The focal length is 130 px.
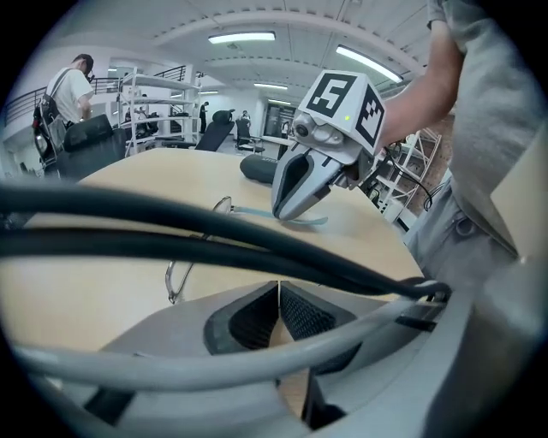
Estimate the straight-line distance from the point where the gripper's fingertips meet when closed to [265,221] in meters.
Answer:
0.106

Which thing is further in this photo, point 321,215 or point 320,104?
point 321,215

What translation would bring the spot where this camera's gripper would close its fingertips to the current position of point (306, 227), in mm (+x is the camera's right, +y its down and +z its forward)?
(42, -38, 98)

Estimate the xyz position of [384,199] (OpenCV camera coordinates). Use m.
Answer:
(2.159, -0.373, 2.129)

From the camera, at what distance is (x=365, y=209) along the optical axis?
1.055ft

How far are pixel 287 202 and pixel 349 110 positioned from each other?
0.121m

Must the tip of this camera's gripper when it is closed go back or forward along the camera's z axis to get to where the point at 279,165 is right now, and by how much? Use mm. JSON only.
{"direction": "forward", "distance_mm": 65}

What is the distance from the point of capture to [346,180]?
161mm

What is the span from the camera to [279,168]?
0.568 ft

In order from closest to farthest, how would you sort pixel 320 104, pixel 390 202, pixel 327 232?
pixel 320 104
pixel 327 232
pixel 390 202

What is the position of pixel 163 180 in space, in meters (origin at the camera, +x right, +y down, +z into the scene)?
(-0.267, -0.089, 0.244)

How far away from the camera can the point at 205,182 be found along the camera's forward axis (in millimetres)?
270

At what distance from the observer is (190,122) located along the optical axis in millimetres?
2725

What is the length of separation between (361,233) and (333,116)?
8.21 inches

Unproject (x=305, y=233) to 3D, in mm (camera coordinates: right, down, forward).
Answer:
(44, 24, 194)

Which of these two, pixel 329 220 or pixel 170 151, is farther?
pixel 170 151

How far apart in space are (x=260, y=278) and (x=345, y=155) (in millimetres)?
159

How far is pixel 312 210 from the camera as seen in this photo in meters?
0.253

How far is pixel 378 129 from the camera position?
0.352ft

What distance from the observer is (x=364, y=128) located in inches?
3.91

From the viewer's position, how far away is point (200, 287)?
119mm

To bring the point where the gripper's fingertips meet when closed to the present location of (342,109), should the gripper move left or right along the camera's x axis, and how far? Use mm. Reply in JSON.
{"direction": "right", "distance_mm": 56}

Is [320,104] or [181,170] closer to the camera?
[320,104]

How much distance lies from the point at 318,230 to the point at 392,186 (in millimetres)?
2788

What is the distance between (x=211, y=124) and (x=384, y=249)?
176.1 centimetres

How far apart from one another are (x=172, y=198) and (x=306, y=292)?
26.1cm

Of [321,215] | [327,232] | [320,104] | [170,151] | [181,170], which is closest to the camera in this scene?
[320,104]
